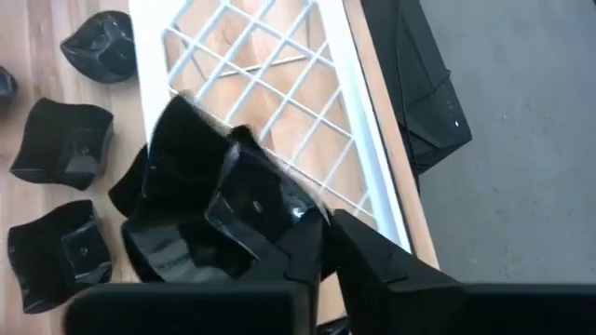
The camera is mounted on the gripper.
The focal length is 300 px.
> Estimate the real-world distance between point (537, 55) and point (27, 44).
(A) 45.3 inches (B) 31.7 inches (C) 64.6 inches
C
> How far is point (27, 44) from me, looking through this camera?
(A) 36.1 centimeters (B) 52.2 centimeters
A
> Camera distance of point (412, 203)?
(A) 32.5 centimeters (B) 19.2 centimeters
A
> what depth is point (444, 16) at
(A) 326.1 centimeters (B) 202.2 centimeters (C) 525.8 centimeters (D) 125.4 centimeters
D
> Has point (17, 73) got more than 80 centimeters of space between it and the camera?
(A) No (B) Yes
A
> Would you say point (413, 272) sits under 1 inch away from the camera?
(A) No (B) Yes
A
